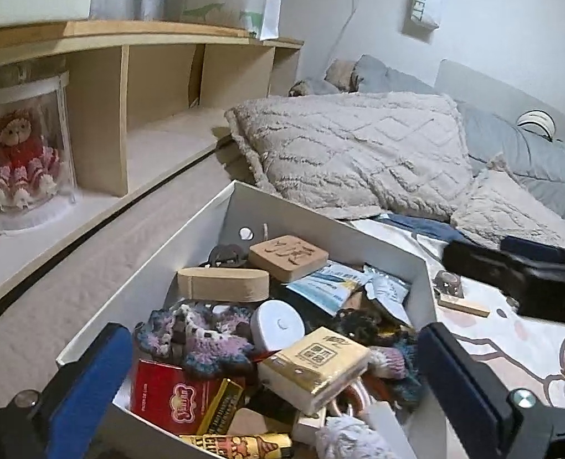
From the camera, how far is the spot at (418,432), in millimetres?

about 232 millimetres

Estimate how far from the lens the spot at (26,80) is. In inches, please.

about 12.1 inches

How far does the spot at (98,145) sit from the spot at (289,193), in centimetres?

about 33.9 centimetres

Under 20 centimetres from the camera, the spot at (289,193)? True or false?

false

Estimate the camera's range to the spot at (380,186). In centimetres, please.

about 70.8 centimetres

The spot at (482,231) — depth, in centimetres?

about 68.0 centimetres

